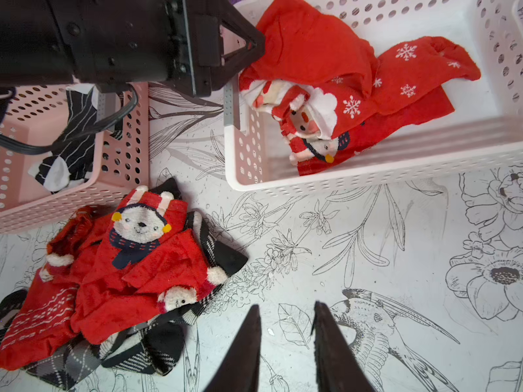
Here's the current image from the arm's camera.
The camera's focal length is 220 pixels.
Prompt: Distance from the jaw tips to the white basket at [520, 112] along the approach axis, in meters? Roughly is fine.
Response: Approximately 0.16 m.

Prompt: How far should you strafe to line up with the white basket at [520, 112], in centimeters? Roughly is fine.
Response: Approximately 23 cm to the right.

